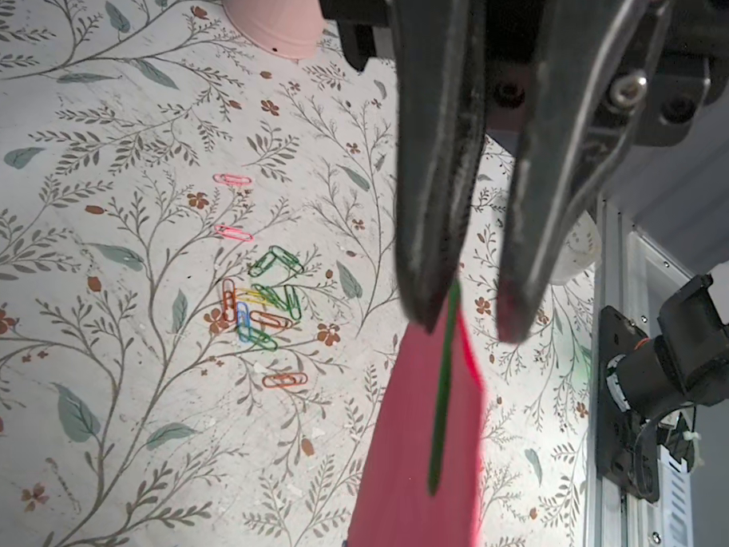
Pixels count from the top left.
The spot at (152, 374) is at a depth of 325 millimetres.
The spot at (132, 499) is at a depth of 288 millimetres.
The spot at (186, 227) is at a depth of 388 millimetres.
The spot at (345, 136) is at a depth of 520 millimetres.
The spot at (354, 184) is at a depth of 490 millimetres.
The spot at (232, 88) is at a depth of 482 millimetres.
